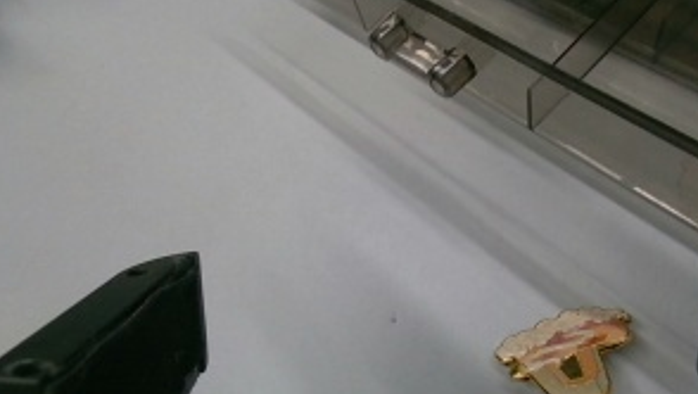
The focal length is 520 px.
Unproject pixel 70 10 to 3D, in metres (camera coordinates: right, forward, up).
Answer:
(-0.157, 0.315, 0.105)

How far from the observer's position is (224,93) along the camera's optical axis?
0.24 m

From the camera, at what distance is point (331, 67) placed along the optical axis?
0.750 ft

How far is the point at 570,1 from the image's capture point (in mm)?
207

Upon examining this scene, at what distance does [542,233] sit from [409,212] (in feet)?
0.15

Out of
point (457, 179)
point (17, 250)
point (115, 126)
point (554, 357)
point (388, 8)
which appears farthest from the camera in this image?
point (115, 126)

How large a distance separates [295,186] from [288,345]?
0.06 metres

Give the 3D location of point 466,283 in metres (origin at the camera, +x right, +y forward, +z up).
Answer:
(0.038, 0.161, -0.028)

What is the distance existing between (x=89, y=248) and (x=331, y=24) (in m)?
0.14

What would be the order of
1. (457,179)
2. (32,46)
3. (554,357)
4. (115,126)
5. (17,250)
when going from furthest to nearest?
1. (32,46)
2. (115,126)
3. (17,250)
4. (457,179)
5. (554,357)

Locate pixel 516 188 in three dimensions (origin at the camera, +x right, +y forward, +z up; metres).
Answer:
(0.057, 0.172, 0.003)

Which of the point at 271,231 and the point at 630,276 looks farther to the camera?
the point at 271,231

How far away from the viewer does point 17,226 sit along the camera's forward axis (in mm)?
235

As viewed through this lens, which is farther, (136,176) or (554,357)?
(136,176)

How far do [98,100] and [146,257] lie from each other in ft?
0.33

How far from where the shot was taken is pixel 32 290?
0.701 ft

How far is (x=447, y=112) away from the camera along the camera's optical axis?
19.7cm

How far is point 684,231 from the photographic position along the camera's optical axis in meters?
0.15

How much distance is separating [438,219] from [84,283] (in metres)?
0.14

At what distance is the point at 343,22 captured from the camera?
0.795 feet

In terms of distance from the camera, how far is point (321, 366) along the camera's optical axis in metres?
0.16

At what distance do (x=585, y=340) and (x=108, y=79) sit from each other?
0.814 feet

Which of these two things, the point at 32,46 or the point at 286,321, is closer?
the point at 286,321
